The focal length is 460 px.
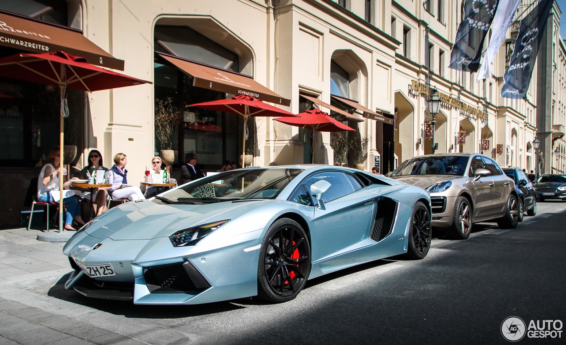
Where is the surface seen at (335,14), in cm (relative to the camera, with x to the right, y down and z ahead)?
(186, -557, 1627)

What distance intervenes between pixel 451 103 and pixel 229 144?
807 inches

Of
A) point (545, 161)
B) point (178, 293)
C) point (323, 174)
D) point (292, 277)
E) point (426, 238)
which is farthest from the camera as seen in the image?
point (545, 161)

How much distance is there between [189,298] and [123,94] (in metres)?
7.44

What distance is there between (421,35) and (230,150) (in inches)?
658

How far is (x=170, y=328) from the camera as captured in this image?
344 cm

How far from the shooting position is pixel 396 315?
146 inches

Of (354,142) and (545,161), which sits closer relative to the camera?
(354,142)

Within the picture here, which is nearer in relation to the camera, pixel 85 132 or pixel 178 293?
pixel 178 293

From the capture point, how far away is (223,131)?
1359cm

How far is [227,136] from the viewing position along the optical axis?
13695 mm

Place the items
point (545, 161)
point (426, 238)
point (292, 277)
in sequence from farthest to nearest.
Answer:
point (545, 161), point (426, 238), point (292, 277)

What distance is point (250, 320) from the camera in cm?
361

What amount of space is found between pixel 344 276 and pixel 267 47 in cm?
1059

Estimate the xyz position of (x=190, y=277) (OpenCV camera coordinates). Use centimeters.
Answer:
(-69, 78, 343)

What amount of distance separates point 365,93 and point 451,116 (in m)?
13.3

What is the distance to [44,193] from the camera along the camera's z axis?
25.1 ft

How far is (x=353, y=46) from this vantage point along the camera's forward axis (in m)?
17.7

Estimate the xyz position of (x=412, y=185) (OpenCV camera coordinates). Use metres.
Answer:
(1.78, 0.19, 6.34)

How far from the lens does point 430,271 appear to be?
5398mm

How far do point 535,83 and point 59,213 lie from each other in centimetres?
6002

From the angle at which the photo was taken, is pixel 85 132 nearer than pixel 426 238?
No

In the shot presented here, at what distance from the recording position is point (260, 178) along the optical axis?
495 cm
